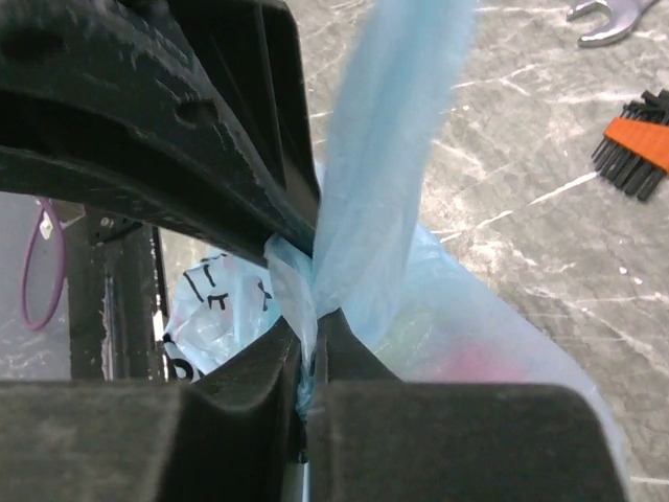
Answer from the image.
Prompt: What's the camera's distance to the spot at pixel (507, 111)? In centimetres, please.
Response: Around 36.1 centimetres.

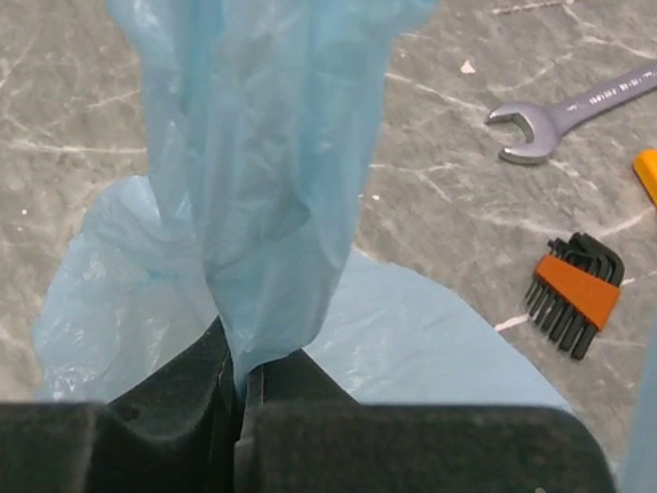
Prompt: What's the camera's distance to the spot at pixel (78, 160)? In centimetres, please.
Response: Around 33.6 centimetres.

